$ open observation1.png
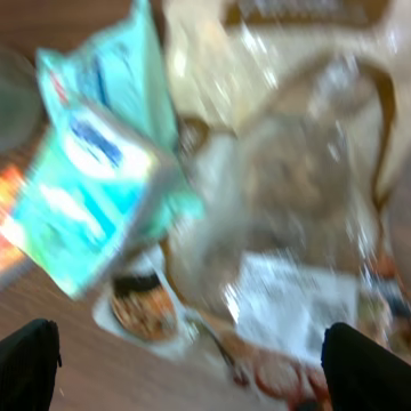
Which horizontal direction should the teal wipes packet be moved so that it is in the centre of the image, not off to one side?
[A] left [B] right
[B] right

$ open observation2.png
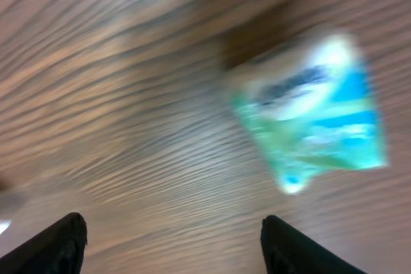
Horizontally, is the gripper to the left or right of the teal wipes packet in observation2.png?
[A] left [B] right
[A] left

